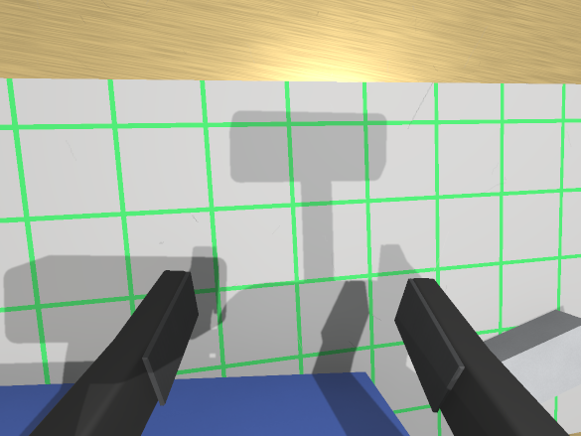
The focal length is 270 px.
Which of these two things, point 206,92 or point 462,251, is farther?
point 462,251

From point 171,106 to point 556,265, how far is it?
22.9 cm

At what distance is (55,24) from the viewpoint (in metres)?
0.114

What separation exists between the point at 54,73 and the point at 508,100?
0.736ft

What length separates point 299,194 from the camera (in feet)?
0.436

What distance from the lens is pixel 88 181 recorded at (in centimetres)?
11.8

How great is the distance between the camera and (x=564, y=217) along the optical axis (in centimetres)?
15.8

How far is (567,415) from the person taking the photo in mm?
166

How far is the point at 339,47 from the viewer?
134mm

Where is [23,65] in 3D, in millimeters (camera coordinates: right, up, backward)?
(-114, 65, -113)

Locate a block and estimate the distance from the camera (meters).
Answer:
(548, 354), 0.141 meters

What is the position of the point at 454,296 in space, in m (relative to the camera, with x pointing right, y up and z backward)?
(0.091, -0.044, -0.149)

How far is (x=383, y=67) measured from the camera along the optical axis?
138 millimetres

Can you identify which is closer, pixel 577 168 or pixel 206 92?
pixel 206 92

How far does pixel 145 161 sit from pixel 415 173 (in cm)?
13.4

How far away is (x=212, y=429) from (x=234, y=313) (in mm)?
46

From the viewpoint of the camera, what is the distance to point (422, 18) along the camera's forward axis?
140 mm

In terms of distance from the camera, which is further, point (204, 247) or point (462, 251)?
point (462, 251)
